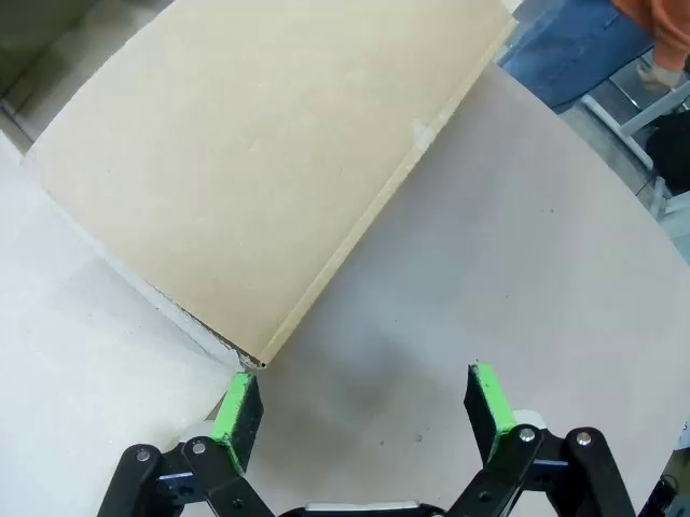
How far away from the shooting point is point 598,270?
0.289 meters

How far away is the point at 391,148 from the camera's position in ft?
0.515

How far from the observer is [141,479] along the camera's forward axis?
0.250 ft

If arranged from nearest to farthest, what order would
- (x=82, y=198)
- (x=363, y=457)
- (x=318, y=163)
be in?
(x=82, y=198)
(x=318, y=163)
(x=363, y=457)

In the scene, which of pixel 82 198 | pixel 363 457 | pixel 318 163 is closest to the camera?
pixel 82 198

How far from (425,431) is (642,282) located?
0.251m

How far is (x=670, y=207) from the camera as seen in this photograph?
1342 millimetres

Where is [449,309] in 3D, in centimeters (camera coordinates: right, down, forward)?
(7.2, 3.0, 26.5)

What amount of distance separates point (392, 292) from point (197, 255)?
15.8 centimetres

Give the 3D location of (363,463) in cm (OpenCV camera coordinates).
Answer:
(1.2, 13.4, 24.2)

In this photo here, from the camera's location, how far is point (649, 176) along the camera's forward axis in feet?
4.655

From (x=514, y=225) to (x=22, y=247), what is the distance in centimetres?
31.5

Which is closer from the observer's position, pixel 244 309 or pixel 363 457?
pixel 244 309

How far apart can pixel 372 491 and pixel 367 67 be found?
0.841 feet

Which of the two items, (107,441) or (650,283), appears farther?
(650,283)

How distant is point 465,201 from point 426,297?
79 millimetres

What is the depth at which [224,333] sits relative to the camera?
0.134 metres

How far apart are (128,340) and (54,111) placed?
24.9 cm

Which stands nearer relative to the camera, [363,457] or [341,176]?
[341,176]

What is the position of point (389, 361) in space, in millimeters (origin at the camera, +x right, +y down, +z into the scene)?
(29, 63, 254)

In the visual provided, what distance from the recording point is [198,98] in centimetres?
12.5

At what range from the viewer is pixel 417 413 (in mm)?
251

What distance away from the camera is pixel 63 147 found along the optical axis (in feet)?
0.350
